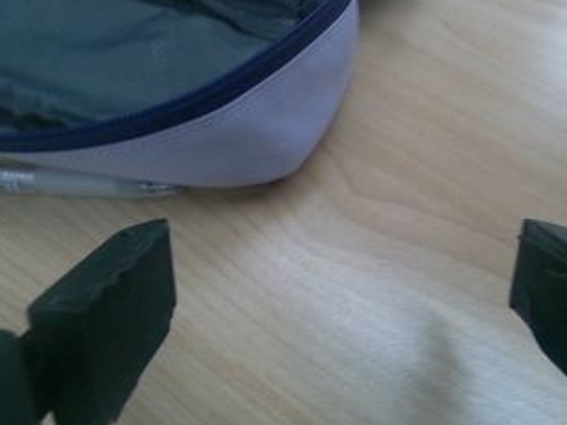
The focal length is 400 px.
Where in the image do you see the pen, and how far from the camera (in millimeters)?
(28, 179), 154 millimeters

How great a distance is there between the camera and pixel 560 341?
76mm

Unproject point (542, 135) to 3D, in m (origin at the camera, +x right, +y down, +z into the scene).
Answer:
(0.106, -0.032, 0.158)

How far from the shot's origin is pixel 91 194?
154 mm

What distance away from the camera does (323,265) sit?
13.7 cm

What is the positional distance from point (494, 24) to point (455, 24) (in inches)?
0.75

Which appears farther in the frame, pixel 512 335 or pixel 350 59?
pixel 350 59

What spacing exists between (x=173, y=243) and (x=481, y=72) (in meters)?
0.15

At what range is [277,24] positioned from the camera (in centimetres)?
18.9

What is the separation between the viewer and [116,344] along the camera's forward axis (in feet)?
0.23

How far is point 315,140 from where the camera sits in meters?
0.14

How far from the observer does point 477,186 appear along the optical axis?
14.8 cm

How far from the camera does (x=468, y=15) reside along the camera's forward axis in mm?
196

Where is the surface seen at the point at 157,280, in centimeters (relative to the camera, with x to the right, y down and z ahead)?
(-2.6, 1.4, 8.6)

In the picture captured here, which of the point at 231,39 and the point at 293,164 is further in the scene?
the point at 231,39

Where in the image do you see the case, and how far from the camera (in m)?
(194,105), 0.112 m

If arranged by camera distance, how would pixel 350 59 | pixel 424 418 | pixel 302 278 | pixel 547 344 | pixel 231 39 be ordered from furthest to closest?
pixel 231 39, pixel 350 59, pixel 302 278, pixel 424 418, pixel 547 344

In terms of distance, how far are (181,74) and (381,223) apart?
0.10 meters

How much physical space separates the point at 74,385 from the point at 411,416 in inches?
3.58
